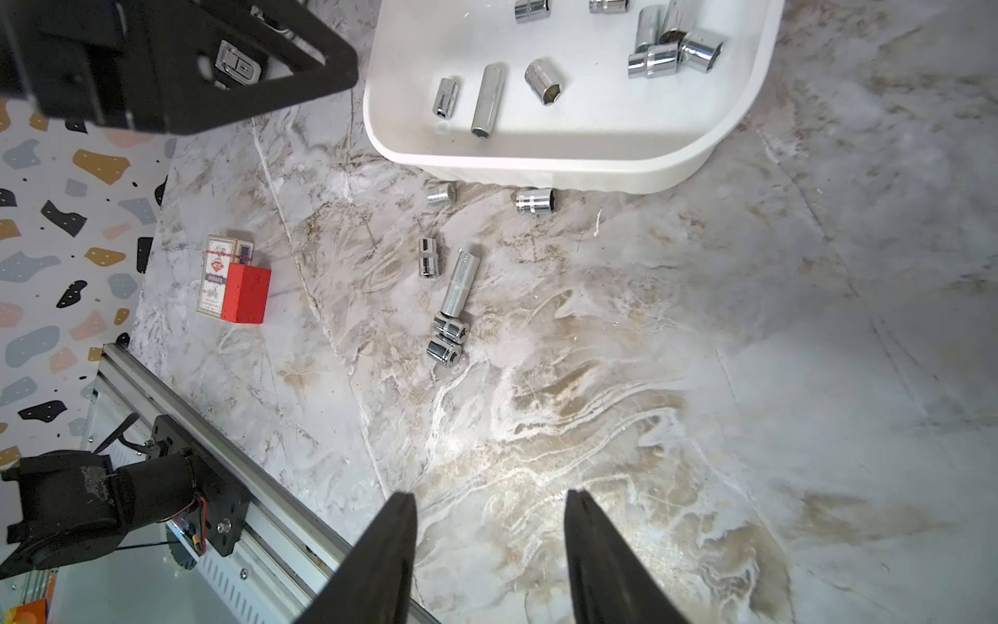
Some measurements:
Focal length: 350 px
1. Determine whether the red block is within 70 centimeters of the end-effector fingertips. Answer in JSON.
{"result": true}
